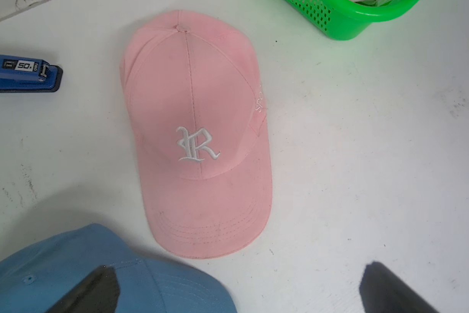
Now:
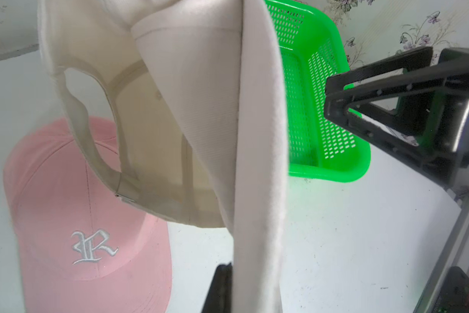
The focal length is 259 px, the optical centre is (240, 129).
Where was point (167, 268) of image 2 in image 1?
[268, 185]
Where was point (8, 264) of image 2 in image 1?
[128, 156]
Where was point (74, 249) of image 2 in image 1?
[179, 145]
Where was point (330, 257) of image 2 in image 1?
out of view
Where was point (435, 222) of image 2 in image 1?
out of view
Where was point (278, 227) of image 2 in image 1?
moved
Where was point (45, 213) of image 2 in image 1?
[152, 105]
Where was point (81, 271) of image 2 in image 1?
[186, 169]
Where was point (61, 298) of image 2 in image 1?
[169, 191]
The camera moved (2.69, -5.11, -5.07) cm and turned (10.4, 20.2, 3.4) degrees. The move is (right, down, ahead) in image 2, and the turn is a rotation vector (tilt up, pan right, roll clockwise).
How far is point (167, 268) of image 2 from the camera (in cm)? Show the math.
Same point in image 1: (268, 185)
Lens distortion: small, but non-square pixels can throw off triangulation
Estimated depth ≈ 34.8 cm
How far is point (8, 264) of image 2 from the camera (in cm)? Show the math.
Same point in image 1: (128, 156)
Lens distortion: small, but non-square pixels can throw off triangulation
Estimated depth ≈ 30.7 cm
